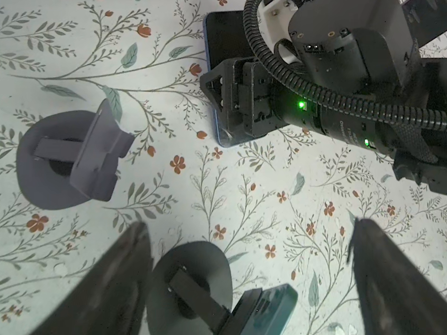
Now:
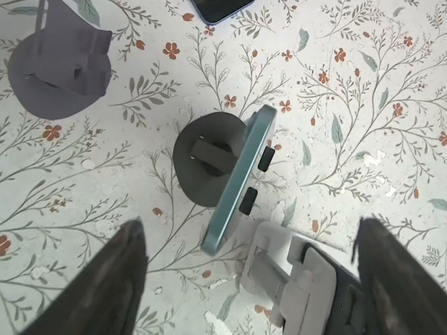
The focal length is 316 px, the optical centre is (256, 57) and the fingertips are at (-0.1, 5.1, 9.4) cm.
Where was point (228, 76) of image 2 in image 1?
[223, 204]
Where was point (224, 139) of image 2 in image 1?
[205, 274]
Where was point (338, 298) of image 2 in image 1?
out of view
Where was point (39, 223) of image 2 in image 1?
out of view
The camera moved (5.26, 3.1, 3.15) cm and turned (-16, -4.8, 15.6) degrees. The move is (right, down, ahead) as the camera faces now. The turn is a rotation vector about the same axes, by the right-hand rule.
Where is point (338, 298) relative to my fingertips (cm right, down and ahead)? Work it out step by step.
Same point in image 1: out of view, so can't triangulate
Depth by eye ≈ 20.5 cm
Right of the camera ≈ 5.4 cm
Down from the camera ≈ 14.6 cm
From the fingertips = (right, down, depth) - fingertips = (5.4, 14.6, 20.5) - (-0.1, 5.1, 9.4) = (5.5, 9.5, 11.1) cm
Would the fingertips close on that exact spot? no
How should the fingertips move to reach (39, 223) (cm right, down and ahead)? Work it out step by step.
Same point in image 1: out of view, so can't triangulate
Depth by eye ≈ 27.1 cm
Right of the camera ≈ -18.5 cm
Down from the camera ≈ 13.4 cm
From the fingertips = (right, down, depth) - fingertips = (-18.5, 13.4, 27.1) - (-0.1, 5.1, 9.4) = (-18.4, 8.3, 17.7) cm
Would the fingertips close on that exact spot? no
